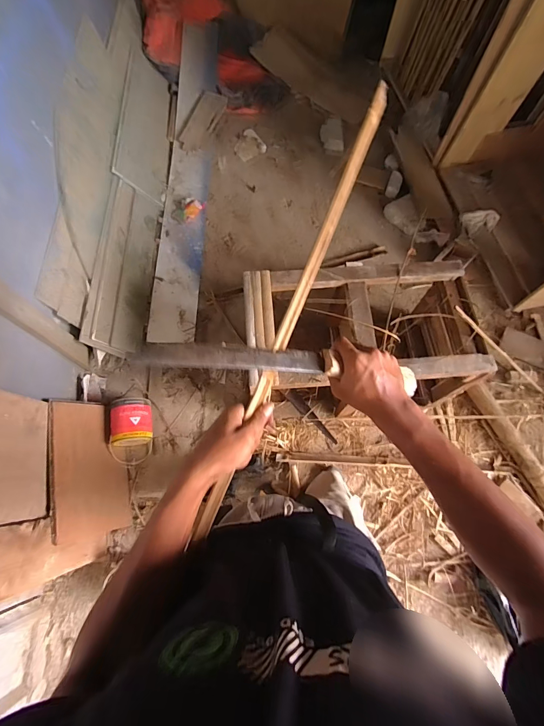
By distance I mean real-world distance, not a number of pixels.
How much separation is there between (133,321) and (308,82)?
1.892 metres

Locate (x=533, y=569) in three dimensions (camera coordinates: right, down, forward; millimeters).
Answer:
(258, 204, 339)

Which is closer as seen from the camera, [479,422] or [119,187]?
[479,422]

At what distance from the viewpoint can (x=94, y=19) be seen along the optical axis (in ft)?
5.189

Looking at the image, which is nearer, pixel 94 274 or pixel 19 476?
pixel 19 476

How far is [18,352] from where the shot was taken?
43.12 inches

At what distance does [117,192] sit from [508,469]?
6.892 ft

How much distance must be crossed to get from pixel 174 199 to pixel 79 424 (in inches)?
49.25

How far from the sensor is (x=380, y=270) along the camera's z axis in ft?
3.893

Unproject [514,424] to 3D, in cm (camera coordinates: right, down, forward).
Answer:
(103.4, 26.2, 146.7)

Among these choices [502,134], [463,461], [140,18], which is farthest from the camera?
[140,18]

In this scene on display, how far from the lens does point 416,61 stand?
1.920 m

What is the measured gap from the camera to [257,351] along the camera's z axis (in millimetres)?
439

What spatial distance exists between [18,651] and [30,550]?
46.8 centimetres

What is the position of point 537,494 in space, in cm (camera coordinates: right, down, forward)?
(102.9, 51.0, 133.1)

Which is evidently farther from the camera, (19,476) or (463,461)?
(19,476)

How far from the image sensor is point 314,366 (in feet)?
1.517

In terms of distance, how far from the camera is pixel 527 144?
186.7 centimetres

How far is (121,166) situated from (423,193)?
1529 mm

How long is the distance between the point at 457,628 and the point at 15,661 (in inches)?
59.41

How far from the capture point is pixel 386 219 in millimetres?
1830

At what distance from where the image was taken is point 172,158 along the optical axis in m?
1.937

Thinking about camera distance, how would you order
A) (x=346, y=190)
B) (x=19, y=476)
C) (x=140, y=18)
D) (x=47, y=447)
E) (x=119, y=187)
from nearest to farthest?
(x=346, y=190) < (x=19, y=476) < (x=47, y=447) < (x=119, y=187) < (x=140, y=18)
